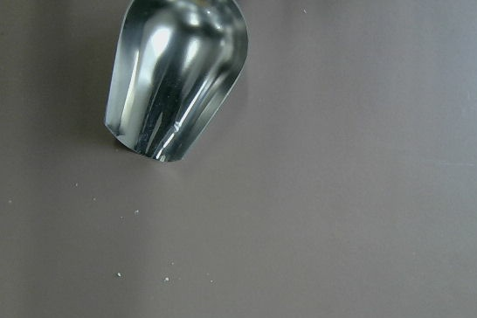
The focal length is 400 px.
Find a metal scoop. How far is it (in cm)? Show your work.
Position in the image: (183, 41)
Endpoints: (118, 45), (241, 67)
Size in the image = sqrt((241 - 118)**2 + (67 - 45)**2) = 125 px
Physical size ~ 9.2 cm
Depth = focal length * physical size / size in the image = 400 * 9.2 / 125 = 29.4 cm
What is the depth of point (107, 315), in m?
0.336
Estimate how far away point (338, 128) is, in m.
0.357
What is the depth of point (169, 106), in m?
0.318
